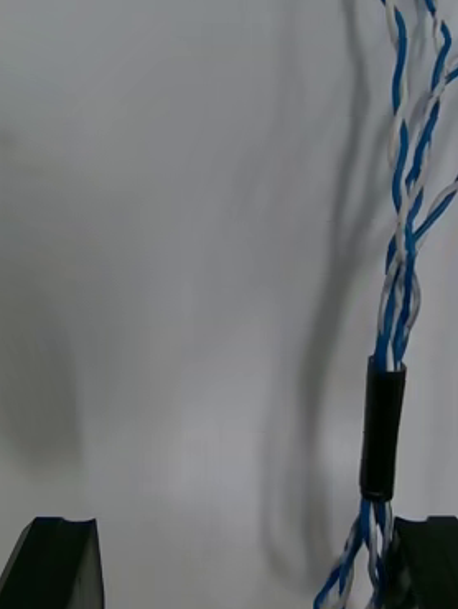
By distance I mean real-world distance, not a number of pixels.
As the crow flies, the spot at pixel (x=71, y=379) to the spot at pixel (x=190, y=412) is 0.022 meters.
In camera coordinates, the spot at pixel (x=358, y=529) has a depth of 0.134 meters.
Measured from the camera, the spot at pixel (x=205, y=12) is 0.094 meters away.
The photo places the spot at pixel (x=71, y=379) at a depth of 0.115 meters.
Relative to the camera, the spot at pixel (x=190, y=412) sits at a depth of 0.120 meters.
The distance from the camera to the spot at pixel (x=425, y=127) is 0.105 meters.
